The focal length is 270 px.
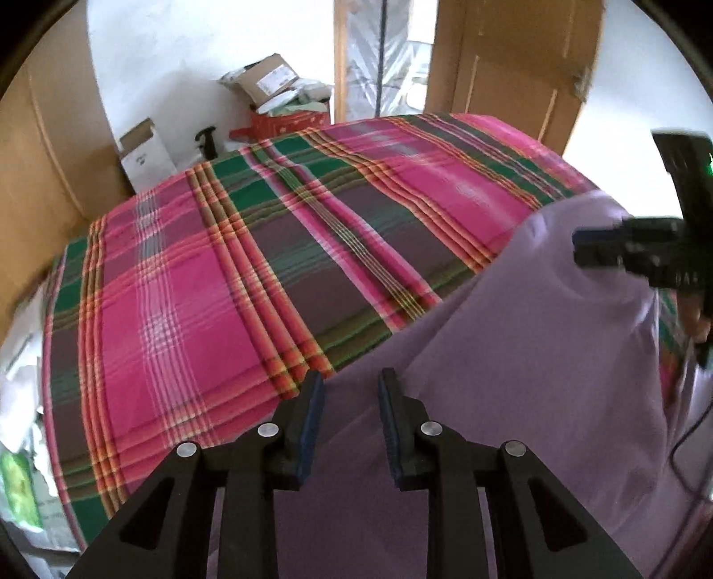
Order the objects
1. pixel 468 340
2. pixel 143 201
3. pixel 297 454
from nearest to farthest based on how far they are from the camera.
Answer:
pixel 297 454 → pixel 468 340 → pixel 143 201

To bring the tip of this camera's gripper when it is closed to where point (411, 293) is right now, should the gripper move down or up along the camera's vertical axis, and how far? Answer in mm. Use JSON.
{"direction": "up", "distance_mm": 43}

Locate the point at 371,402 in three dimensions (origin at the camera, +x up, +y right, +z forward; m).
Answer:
(-0.044, 0.007, 0.121)

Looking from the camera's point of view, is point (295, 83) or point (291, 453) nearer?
point (291, 453)

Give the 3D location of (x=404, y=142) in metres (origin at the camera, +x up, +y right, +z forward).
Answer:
(0.199, 0.059, 0.286)

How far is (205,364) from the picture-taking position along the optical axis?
0.13 metres

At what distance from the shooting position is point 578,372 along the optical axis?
0.404 feet

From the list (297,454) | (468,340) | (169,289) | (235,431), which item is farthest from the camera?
(169,289)

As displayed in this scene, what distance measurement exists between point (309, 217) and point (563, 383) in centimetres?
20.6

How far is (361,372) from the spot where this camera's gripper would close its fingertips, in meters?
0.006

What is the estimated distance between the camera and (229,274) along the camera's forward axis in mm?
167

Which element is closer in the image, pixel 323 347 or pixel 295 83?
pixel 323 347

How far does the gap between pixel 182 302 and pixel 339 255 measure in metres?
0.11

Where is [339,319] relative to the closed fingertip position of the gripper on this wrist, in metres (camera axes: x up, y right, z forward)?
(0.028, -0.008, 0.020)

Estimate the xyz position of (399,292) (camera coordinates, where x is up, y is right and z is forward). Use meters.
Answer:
(0.008, 0.026, 0.162)

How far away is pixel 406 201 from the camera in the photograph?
212 mm

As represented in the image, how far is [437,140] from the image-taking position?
30.0cm

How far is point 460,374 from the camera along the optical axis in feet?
0.41

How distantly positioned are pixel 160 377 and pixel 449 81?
1.92 m

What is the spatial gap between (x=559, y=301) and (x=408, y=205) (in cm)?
13.7

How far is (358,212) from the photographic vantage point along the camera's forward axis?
203mm

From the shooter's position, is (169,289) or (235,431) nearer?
(235,431)

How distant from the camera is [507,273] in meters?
0.16

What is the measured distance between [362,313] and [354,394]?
4.8 centimetres

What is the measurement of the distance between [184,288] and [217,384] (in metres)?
0.08

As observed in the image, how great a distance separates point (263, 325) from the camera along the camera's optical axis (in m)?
0.15

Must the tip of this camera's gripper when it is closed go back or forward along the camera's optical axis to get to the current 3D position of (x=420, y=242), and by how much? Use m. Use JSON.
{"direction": "forward", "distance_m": 0.056}
